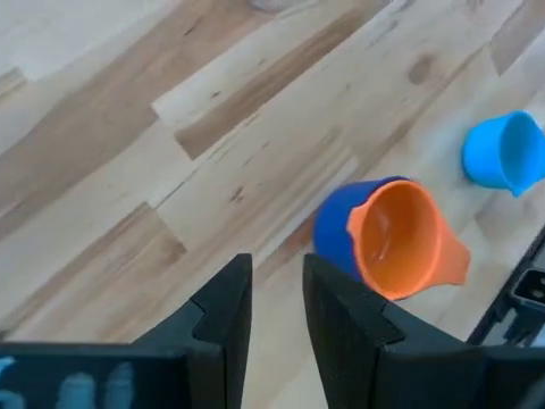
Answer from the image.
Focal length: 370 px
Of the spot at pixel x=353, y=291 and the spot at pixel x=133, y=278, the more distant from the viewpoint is the spot at pixel x=133, y=278.
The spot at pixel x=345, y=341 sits 7.3 centimetres from the camera.
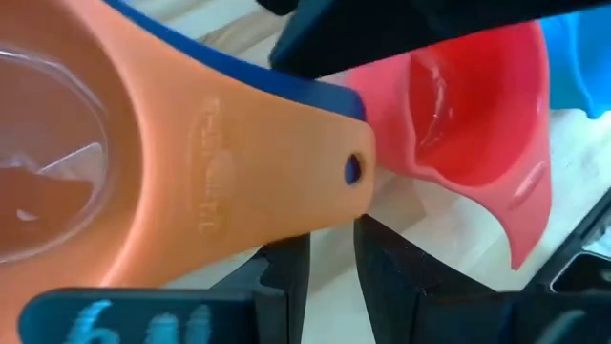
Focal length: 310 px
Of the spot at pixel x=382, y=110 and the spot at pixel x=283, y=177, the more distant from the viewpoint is the spot at pixel x=382, y=110.
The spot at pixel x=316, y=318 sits 14.5 centimetres from the camera.
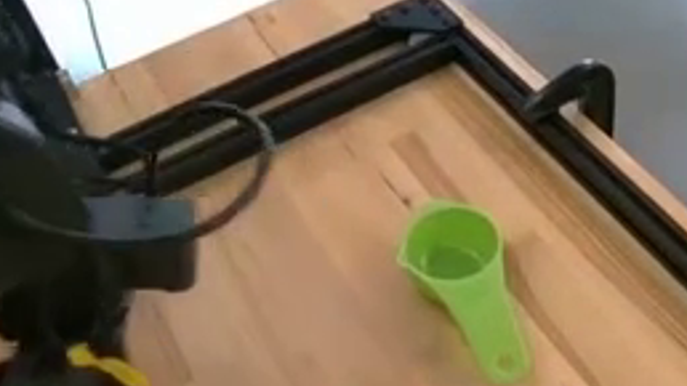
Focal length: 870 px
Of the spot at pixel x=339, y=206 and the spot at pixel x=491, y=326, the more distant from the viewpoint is the spot at pixel x=339, y=206.
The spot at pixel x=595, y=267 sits 57.5 centimetres from the camera.
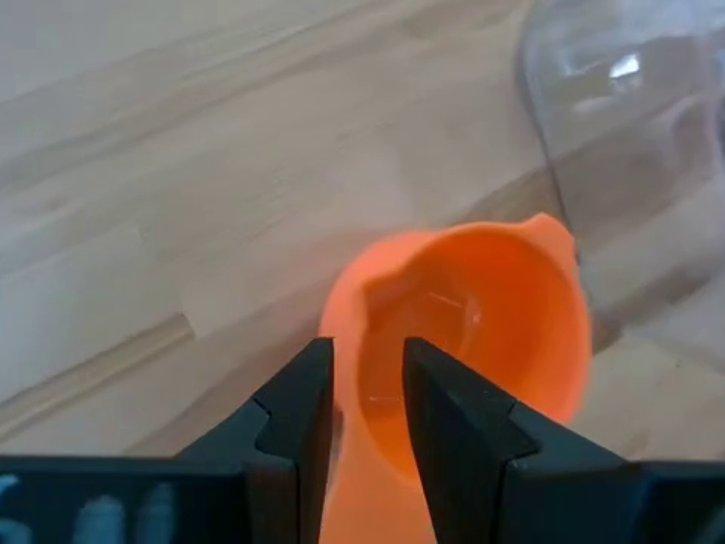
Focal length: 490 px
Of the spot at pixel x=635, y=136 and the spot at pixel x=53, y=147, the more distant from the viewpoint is the spot at pixel x=635, y=136.
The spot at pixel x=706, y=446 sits 25.8 centimetres from the camera.
